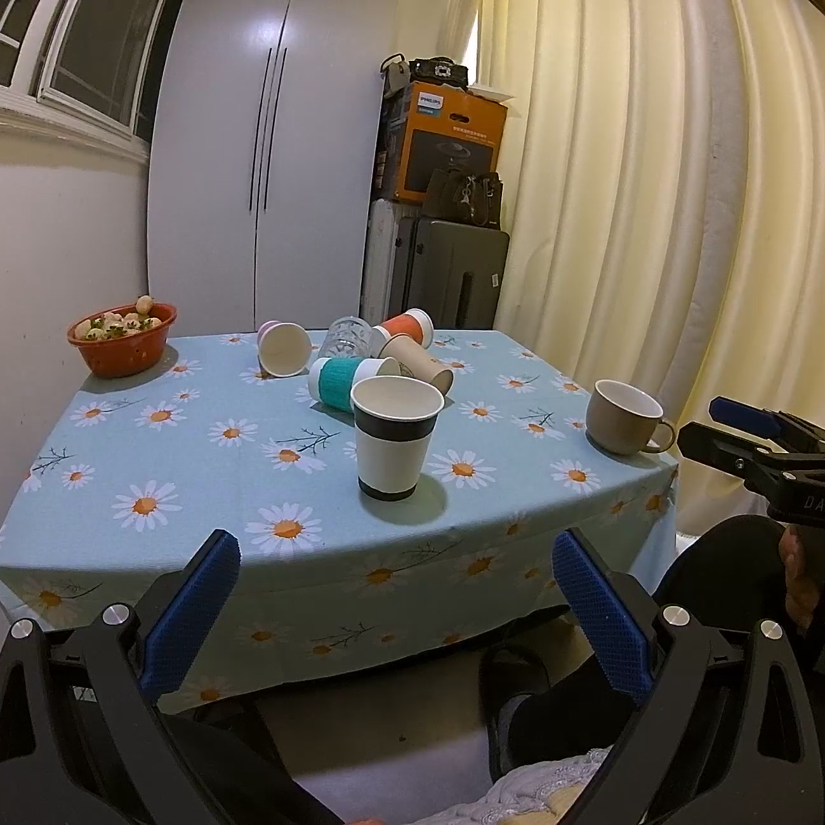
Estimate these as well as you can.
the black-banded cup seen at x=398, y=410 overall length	107 millimeters
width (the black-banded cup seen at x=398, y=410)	58 millimeters
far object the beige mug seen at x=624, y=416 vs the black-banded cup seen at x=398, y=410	the beige mug
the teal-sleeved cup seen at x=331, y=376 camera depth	430 millimeters
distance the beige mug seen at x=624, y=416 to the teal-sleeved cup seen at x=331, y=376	345 millimeters
